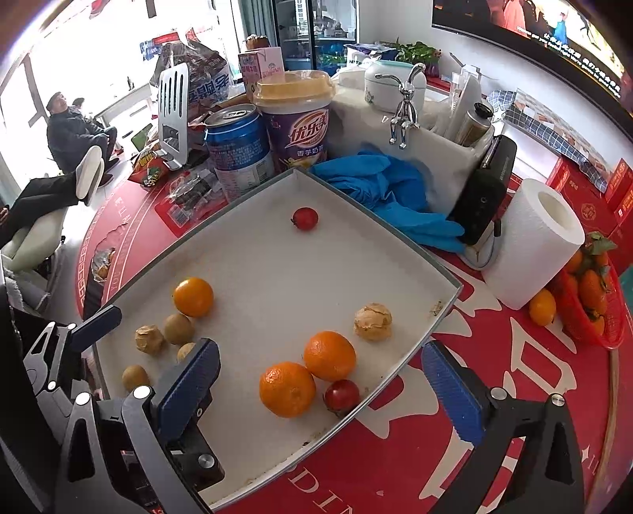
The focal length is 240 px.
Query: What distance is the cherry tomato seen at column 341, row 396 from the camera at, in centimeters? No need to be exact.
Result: 14 centimeters, roughly.
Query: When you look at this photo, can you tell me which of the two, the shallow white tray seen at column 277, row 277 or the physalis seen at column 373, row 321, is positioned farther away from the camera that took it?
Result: It would be the shallow white tray.
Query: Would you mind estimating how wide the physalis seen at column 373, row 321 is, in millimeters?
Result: Probably around 28 millimeters.
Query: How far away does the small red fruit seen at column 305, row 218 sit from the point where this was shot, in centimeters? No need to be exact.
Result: The depth is 23 centimeters.
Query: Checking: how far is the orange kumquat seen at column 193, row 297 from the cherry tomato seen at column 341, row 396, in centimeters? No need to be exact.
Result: approx 13 centimeters
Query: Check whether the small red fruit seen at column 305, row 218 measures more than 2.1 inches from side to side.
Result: no
